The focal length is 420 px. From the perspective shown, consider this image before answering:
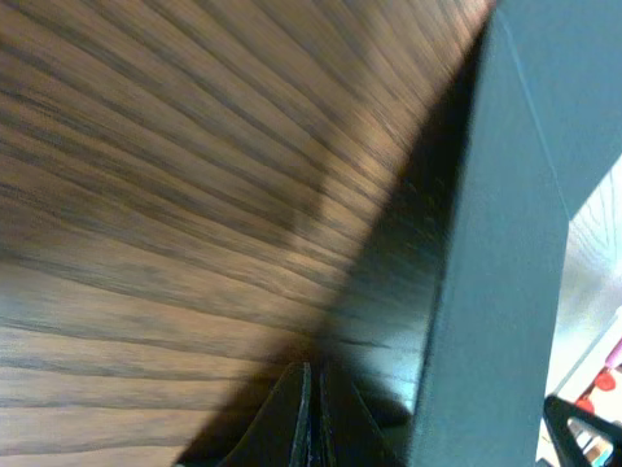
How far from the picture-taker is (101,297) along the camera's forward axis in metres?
0.09

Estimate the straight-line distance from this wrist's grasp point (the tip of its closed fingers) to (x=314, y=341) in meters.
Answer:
0.06

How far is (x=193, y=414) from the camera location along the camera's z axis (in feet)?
0.43

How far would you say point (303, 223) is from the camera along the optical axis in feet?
0.38

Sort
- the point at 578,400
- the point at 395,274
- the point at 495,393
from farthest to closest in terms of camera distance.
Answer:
1. the point at 578,400
2. the point at 395,274
3. the point at 495,393

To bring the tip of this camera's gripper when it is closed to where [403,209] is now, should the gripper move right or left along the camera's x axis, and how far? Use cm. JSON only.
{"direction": "right", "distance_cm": 3.2}

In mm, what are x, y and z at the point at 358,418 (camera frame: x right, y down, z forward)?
(8, 29, 66)

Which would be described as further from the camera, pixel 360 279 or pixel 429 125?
pixel 360 279

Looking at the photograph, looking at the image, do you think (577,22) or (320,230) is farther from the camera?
(577,22)

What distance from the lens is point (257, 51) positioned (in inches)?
3.22

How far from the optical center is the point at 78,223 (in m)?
0.08

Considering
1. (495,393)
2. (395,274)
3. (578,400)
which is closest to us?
(495,393)

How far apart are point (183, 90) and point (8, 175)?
0.104ft

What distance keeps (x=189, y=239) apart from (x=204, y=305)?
0.88 inches

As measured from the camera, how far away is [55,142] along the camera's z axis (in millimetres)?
68

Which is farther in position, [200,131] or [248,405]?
[248,405]

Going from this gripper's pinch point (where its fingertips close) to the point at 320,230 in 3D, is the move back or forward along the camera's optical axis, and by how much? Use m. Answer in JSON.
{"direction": "forward", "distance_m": 0.027}

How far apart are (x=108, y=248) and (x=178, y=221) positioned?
1.5 cm

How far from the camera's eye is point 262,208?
0.10 m

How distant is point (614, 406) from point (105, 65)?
1.76 m

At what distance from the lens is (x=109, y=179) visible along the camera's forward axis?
0.08m

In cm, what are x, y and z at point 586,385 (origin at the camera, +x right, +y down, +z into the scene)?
(85.0, 47.0, 128.1)

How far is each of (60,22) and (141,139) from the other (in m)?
0.02

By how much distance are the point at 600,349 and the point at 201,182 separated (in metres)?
1.30

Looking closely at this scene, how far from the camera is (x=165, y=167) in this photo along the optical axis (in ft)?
0.27

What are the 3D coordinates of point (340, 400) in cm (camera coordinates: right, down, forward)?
(0.5, 2.9, 7.3)

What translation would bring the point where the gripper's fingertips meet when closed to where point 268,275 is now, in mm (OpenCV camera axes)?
(-11, -22, 24)
